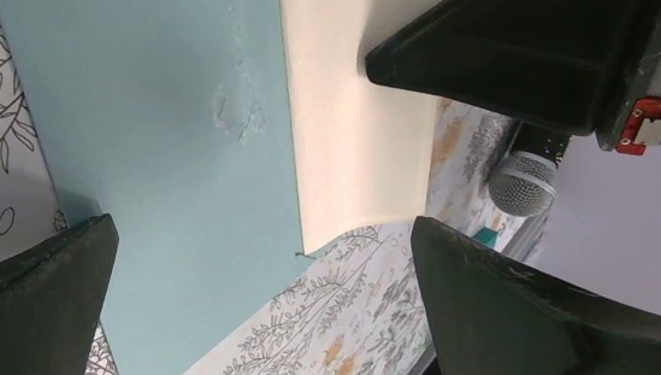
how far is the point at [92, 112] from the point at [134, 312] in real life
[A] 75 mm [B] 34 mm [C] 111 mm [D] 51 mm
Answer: A
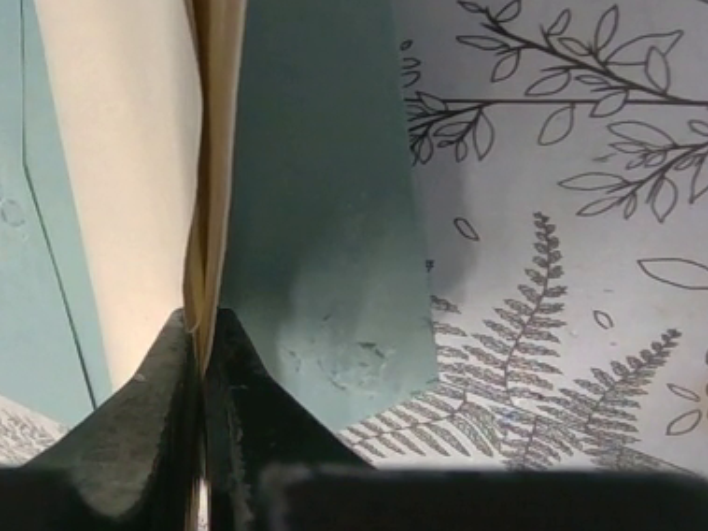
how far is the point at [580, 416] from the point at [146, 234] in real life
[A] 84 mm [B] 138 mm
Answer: A
